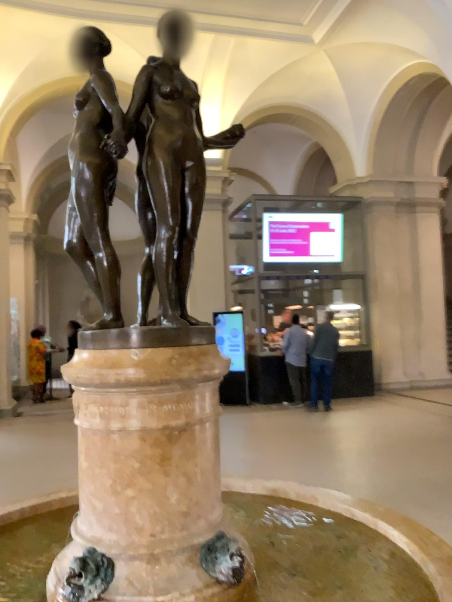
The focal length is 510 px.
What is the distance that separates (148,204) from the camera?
5.12ft

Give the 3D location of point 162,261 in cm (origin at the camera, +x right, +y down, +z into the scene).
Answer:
(-20, -12, 158)

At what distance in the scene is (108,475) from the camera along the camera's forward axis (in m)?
1.43

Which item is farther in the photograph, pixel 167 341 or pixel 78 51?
pixel 78 51

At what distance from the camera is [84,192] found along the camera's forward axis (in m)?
1.53

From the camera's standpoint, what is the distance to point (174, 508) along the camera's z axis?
1.43 meters

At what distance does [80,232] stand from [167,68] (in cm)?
58

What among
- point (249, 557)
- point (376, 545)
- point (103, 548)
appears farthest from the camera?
point (376, 545)

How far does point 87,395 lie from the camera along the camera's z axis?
1.47m

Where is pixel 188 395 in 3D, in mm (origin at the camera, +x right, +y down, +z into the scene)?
(-112, 277, 1463)

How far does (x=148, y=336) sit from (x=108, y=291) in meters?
0.23

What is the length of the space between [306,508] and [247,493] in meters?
0.31

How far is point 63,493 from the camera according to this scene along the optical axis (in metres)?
2.29

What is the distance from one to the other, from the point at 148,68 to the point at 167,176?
1.19ft

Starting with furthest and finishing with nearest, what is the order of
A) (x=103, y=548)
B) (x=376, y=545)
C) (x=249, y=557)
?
(x=376, y=545) > (x=249, y=557) > (x=103, y=548)

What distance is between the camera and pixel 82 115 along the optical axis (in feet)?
5.15

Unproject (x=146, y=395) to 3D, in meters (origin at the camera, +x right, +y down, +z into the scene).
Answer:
(-0.23, 0.27, 1.42)

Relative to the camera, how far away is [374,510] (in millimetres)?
2023

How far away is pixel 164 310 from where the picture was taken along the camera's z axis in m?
1.56

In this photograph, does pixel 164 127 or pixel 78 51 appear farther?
pixel 78 51

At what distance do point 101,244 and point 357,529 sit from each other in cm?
146

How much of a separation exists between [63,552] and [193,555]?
14.5 inches

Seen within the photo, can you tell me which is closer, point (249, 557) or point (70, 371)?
point (70, 371)
